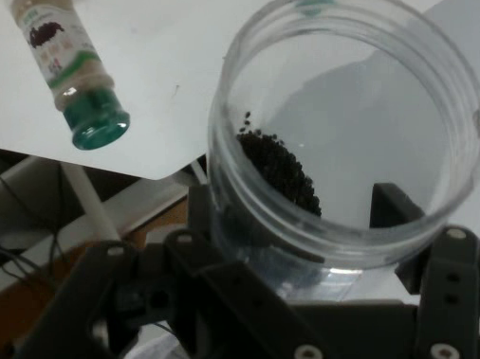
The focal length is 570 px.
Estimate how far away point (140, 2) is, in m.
0.429
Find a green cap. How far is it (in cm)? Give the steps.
Location: (96, 116)
Endpoints: (69, 126), (123, 109)
Apparent size = √((123 - 69)² + (126 - 109)²) = 57 px
Actual size ≈ 3.2 cm
Distance from the camera = focal length · actual size / apparent size = 570 · 3.2 / 57 = 32.0 cm
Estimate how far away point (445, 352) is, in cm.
9.6
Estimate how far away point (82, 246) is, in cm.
128.0
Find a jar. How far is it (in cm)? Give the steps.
Location: (68, 61)
Endpoints: (44, 77), (96, 52)
Apparent size = √((96 - 44)² + (77 - 52)²) = 58 px
Actual size ≈ 3.5 cm
Distance from the camera = focal length · actual size / apparent size = 570 · 3.5 / 58 = 34.4 cm
